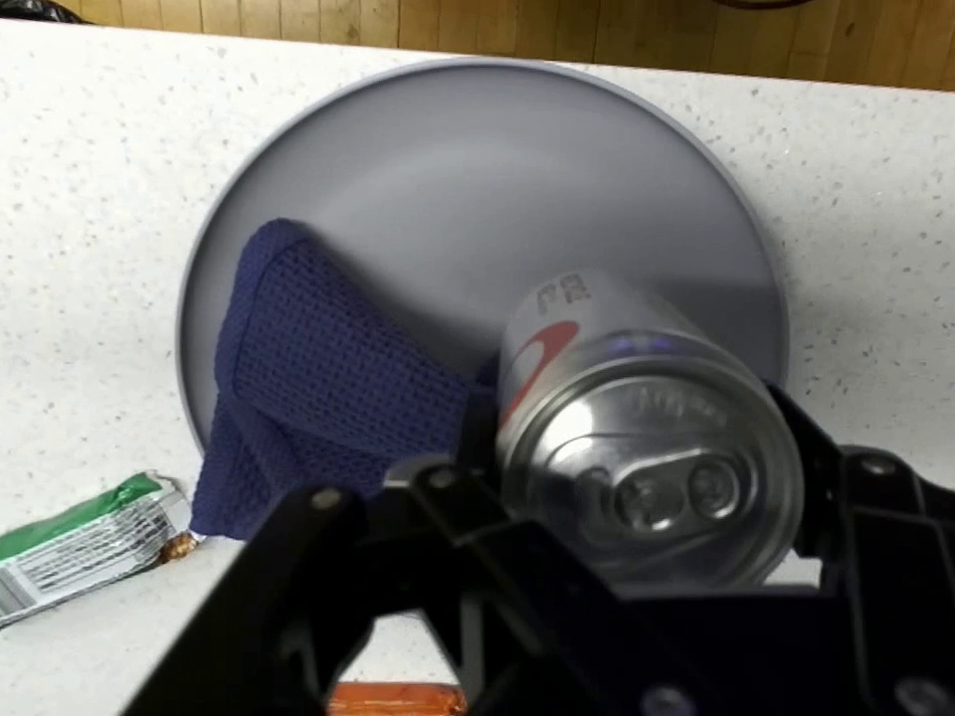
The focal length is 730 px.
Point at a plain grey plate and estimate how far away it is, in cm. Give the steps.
Position in the image: (477, 175)
Endpoints: (451, 60), (484, 359)
Apparent span = √((484 − 451)² + (359 − 60)²) = 301 px
Actual span ≈ 12.5 cm
Depth = focal length × actual span / apparent span = 730 × 12.5 / 301 = 30.3 cm
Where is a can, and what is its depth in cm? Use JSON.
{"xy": [651, 463], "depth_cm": 13.6}
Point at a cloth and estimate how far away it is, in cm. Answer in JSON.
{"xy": [336, 404], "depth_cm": 26.6}
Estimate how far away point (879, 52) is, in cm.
107.3
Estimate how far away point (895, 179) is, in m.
0.30
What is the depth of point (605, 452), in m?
0.14
